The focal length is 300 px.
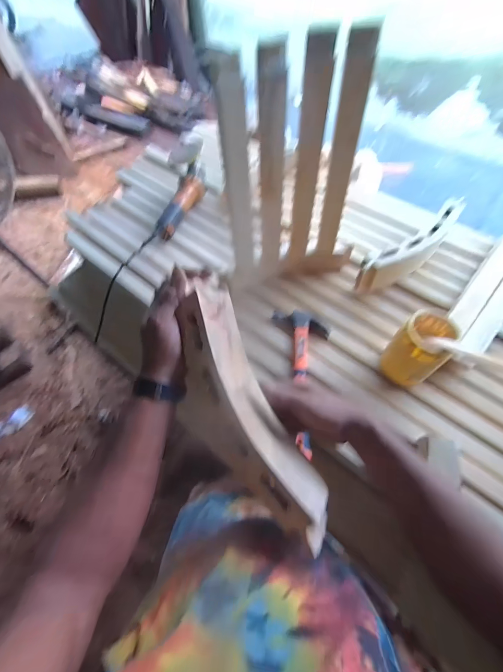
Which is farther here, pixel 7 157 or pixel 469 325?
pixel 7 157

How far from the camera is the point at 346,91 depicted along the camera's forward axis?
0.454 metres

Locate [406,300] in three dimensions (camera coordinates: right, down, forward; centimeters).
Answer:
(36.9, -8.4, 71.2)

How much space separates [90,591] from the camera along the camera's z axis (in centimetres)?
29.8

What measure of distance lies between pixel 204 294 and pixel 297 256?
0.415 meters

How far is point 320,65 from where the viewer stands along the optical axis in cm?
42.3

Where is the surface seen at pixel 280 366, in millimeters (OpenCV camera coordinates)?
(61, 62, 616)

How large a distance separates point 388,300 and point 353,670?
2.106ft

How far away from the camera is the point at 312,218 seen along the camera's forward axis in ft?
2.122

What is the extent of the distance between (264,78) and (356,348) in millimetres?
497

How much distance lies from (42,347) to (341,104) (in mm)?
1957

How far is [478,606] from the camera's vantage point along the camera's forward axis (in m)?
0.301

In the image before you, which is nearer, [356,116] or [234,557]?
[234,557]

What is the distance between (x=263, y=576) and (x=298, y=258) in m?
0.604

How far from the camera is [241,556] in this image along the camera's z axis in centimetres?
33.0

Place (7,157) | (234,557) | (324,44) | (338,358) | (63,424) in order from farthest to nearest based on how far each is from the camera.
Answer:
(63,424) → (7,157) → (338,358) → (324,44) → (234,557)

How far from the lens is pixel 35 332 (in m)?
1.798

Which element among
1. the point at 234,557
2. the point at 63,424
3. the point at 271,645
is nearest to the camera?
the point at 271,645

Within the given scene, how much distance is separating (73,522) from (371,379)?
0.551 metres

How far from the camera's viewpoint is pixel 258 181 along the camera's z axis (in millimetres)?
538

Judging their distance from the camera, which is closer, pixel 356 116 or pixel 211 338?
pixel 211 338

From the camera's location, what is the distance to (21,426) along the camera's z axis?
1.533 meters

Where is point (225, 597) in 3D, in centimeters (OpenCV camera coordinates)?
(-2.4, 24.6, 28.2)
